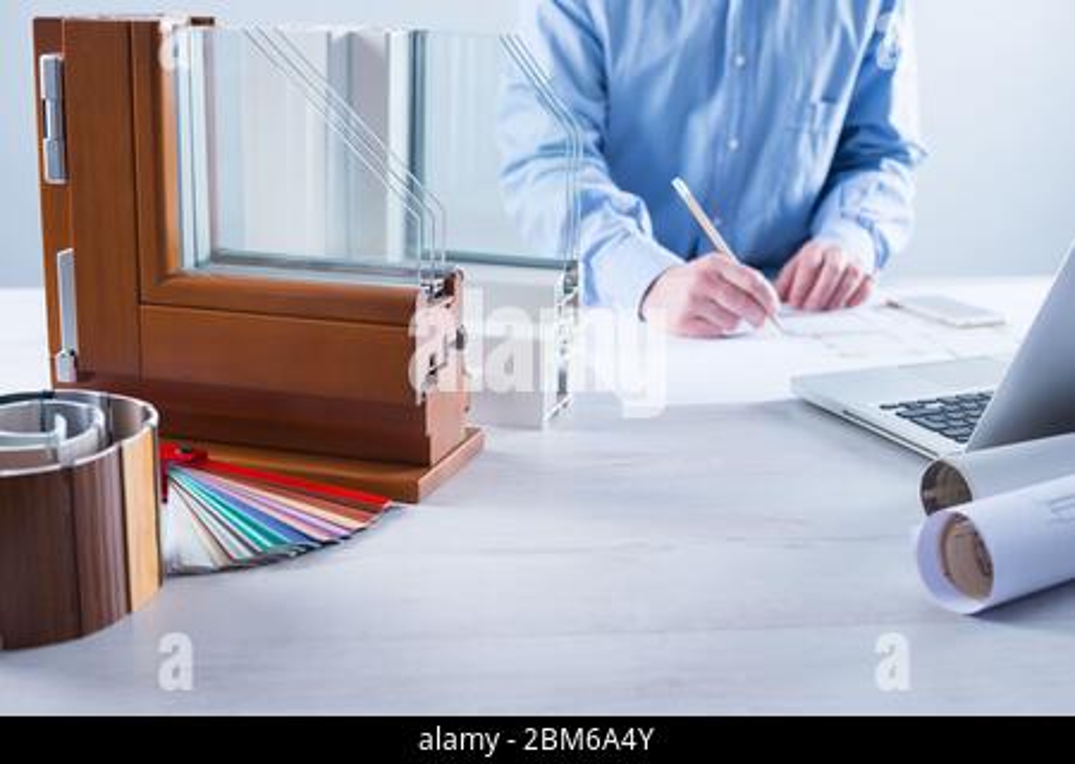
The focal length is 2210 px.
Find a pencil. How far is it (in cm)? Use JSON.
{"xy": [710, 230], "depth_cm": 170.1}
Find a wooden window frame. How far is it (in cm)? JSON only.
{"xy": [232, 323], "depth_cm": 136.0}
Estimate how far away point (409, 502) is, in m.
1.333
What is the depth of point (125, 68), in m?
1.358
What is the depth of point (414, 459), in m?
1.358
